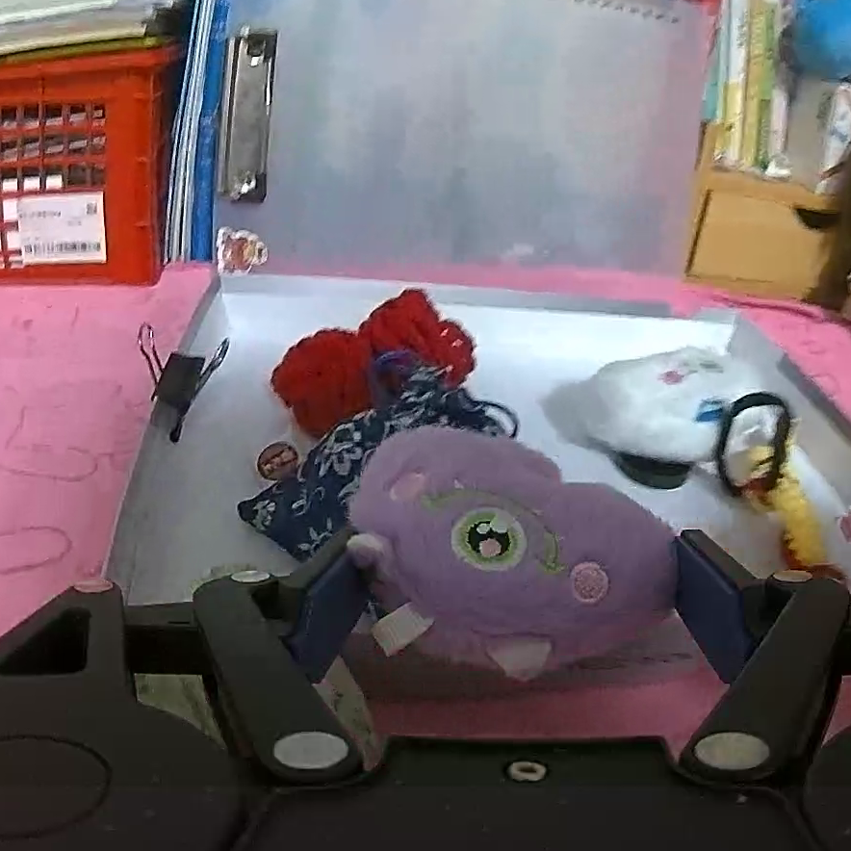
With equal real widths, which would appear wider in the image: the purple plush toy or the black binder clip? the purple plush toy
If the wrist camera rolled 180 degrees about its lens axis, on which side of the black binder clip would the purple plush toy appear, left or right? left
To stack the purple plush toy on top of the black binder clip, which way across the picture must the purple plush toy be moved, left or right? left
